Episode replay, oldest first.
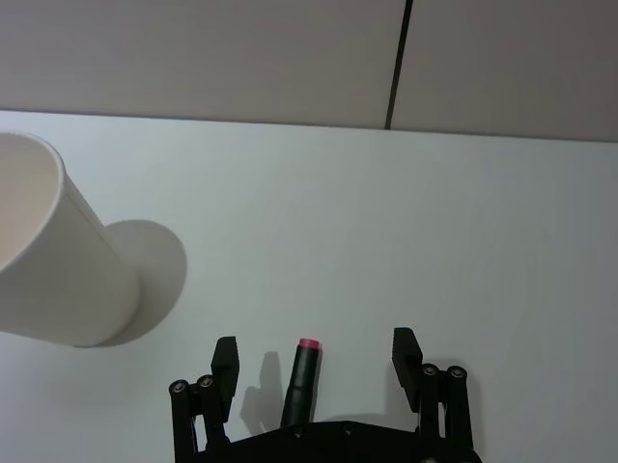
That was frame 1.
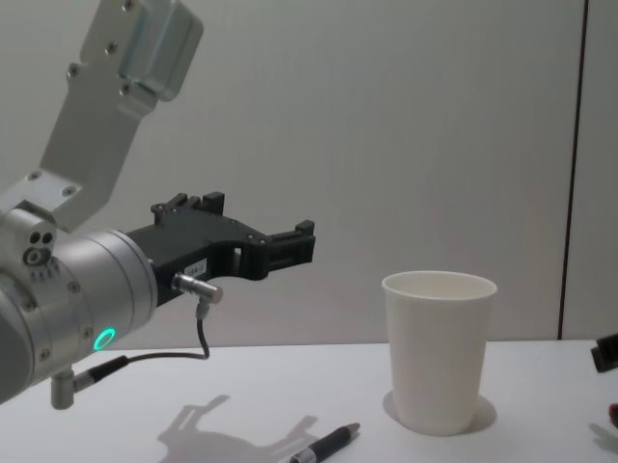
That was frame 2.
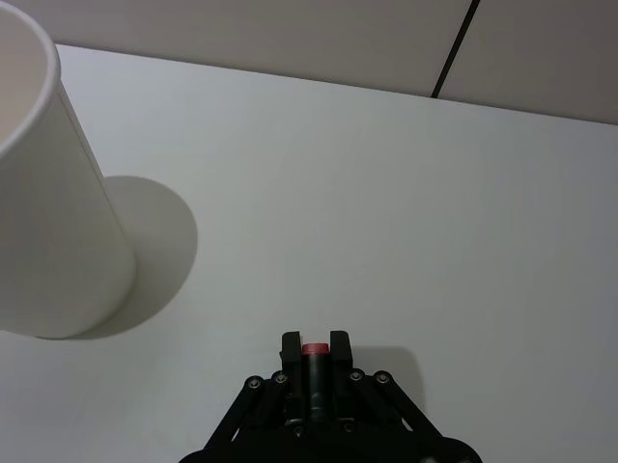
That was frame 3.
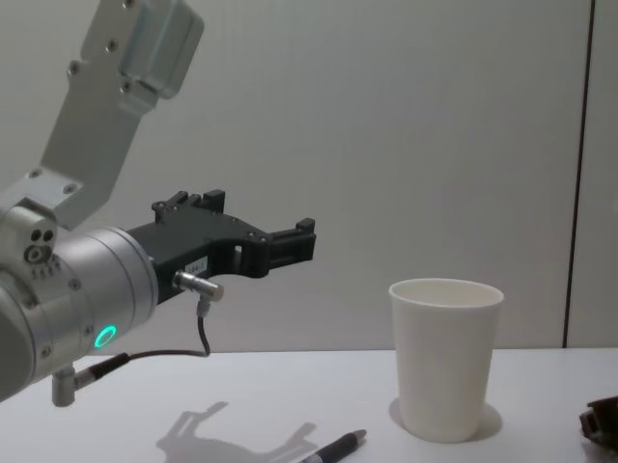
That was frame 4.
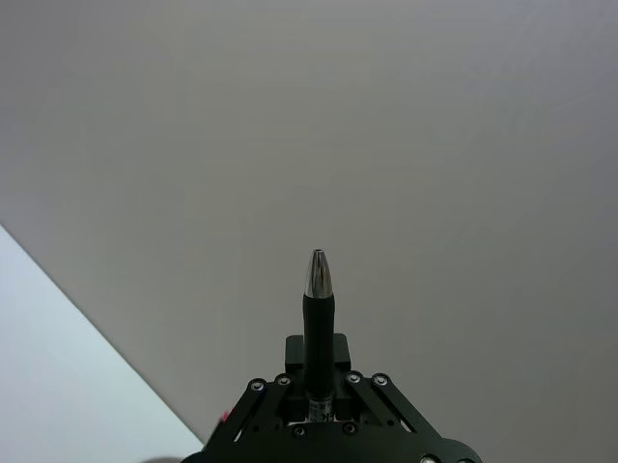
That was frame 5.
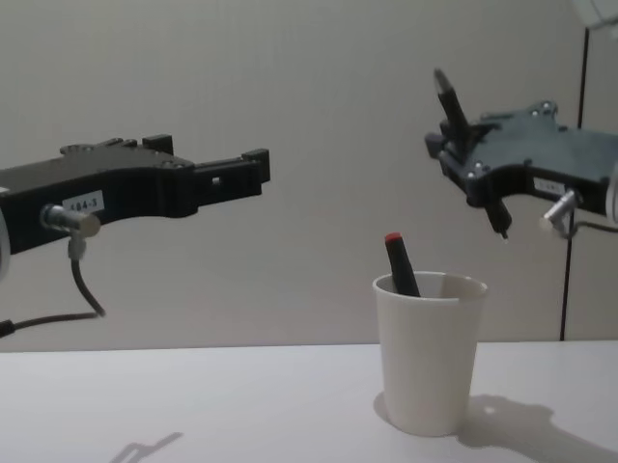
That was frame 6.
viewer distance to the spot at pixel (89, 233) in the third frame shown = 154mm
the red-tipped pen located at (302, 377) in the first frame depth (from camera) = 220mm
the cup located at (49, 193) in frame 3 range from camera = 121mm
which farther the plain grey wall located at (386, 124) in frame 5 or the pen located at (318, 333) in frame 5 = the plain grey wall
